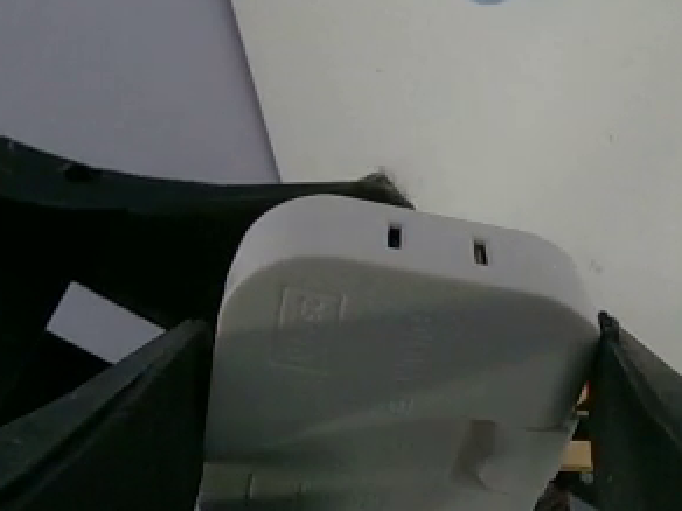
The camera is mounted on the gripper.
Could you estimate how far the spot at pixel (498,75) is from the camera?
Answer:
51.6 cm.
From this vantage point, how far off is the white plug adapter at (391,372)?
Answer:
13.3 cm.
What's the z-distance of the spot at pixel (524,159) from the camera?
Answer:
52.8 cm.
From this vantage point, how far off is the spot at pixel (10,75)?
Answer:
71.1 cm.
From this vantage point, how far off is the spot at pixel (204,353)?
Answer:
14.4 cm.
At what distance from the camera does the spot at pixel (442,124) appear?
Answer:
58.6 cm.
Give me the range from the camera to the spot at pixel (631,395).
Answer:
11.1 cm.
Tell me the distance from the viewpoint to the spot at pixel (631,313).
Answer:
50.2 cm.
